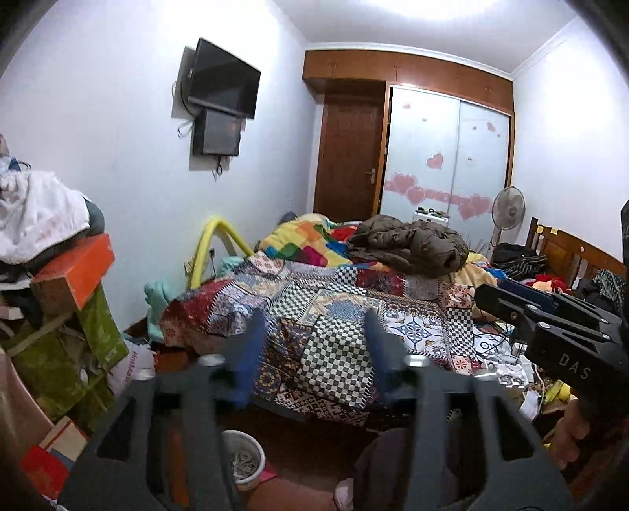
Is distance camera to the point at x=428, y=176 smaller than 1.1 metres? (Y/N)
N

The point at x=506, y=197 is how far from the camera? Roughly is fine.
1.7 metres

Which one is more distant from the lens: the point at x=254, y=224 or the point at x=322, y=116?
the point at x=322, y=116

